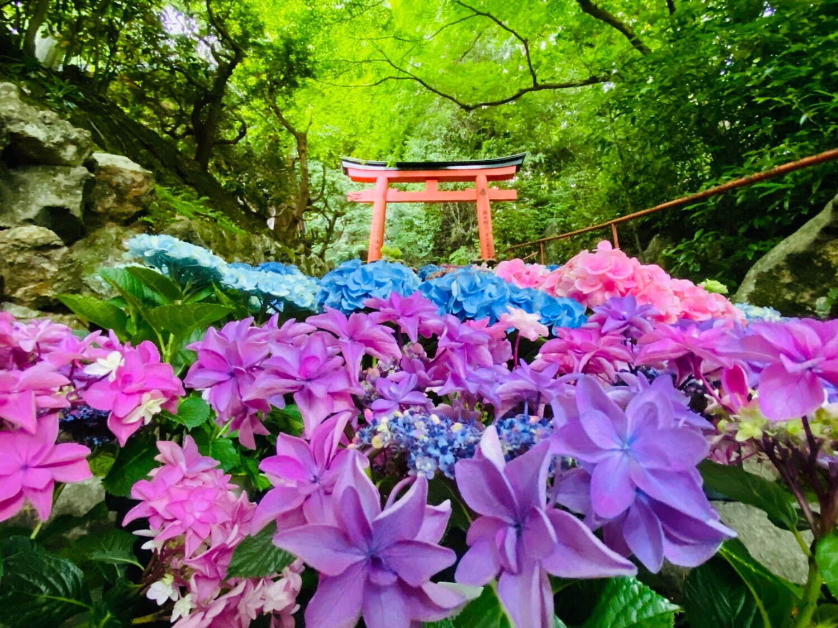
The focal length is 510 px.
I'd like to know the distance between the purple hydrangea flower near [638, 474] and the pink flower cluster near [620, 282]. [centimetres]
about 51.7 cm
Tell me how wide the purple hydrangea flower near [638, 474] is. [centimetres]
about 7.5 cm
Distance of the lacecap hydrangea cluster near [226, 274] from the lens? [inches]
about 25.6 in
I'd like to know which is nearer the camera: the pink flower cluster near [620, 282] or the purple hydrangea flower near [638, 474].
the purple hydrangea flower
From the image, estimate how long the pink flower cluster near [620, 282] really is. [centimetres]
about 36.0 cm
